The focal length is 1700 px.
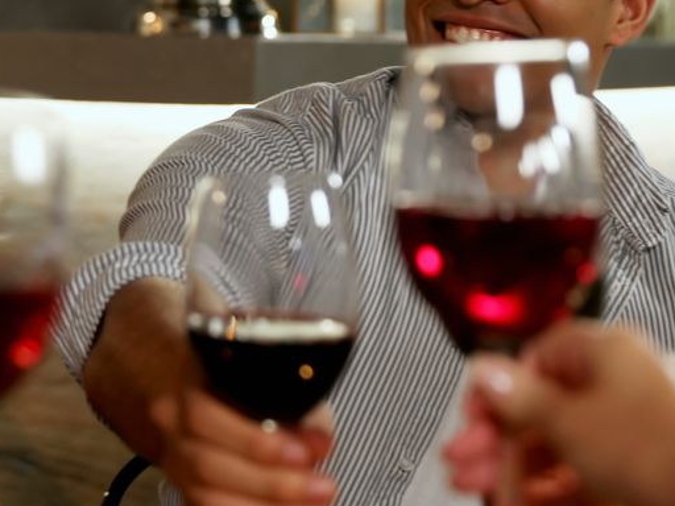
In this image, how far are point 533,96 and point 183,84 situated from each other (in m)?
1.36

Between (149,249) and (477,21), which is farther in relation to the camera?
(477,21)

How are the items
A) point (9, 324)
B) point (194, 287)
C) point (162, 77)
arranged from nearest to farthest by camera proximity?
point (9, 324) → point (194, 287) → point (162, 77)

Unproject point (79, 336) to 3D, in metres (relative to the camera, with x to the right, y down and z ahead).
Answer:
(-0.19, 0.06, 1.22)

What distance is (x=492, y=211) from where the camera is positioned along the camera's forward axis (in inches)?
32.3

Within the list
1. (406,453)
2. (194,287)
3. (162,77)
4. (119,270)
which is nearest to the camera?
(194,287)

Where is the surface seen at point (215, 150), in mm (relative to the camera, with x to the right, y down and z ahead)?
(-113, -95, 1577)

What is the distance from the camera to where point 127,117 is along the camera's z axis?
90.4 inches

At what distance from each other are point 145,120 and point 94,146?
0.09 metres

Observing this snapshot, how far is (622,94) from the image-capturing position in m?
2.94

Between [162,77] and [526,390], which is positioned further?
[162,77]

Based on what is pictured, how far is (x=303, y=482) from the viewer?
82 cm

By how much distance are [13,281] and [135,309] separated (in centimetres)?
47

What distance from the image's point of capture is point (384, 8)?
3064 millimetres

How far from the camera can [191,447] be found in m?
0.85

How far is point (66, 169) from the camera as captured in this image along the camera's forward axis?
725 mm

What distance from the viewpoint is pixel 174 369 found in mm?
1092

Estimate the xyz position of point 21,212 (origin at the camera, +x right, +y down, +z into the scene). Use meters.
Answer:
(-0.13, -0.02, 0.71)

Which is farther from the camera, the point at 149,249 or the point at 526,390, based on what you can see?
the point at 149,249

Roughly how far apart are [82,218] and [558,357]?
1.63 metres

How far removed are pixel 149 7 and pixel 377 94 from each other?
85 cm

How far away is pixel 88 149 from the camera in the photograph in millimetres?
2326

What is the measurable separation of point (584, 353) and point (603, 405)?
25mm
